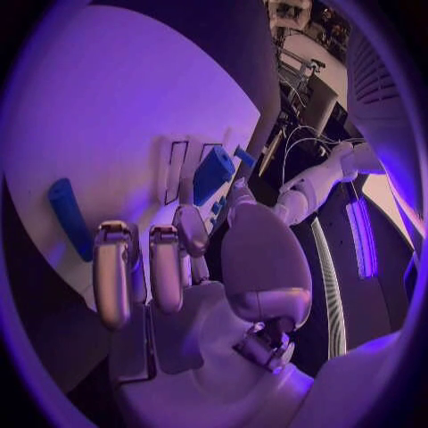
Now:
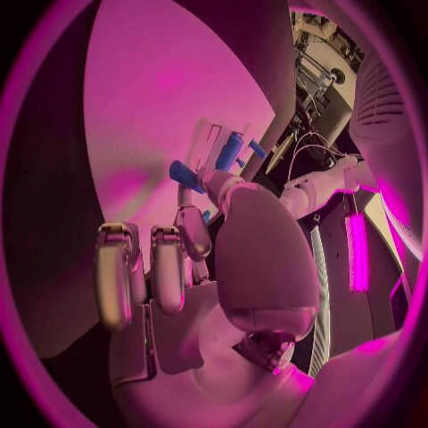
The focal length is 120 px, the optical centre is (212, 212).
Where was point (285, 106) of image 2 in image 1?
[270, 104]
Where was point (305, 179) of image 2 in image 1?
[301, 178]
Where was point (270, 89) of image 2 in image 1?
[250, 85]
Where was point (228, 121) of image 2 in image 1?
[199, 134]
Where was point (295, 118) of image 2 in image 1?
[282, 114]
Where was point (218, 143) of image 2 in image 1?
[189, 163]
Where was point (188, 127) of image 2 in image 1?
[141, 155]
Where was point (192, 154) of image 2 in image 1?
[157, 185]
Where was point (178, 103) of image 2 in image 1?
[117, 129]
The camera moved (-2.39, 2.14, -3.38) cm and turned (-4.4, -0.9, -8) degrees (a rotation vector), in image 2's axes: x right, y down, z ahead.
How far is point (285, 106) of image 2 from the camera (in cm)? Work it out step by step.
Same point in image 1: (270, 104)
Lens distortion: too large to triangulate
Depth: about 30.5 cm
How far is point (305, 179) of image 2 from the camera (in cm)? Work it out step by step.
Same point in image 1: (301, 178)
Lens distortion: too large to triangulate
Depth: about 35.3 cm
